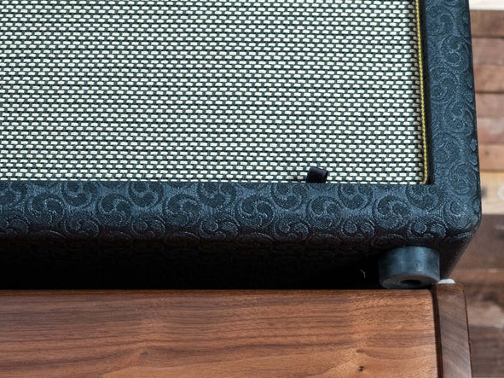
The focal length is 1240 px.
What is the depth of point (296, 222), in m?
0.761
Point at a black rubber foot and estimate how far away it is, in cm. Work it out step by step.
Pixel: (409, 268)
Opposite edges: (378, 273), (439, 264)
Size in pixels = √((439 - 378)² + (273 - 264)²) = 62 px
Physical size ≈ 3.9 cm
Depth = focal length × physical size / size in pixels = 1240 × 3.9 / 62 = 78.0 cm
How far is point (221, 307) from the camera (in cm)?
76.2
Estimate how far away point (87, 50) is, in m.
0.777
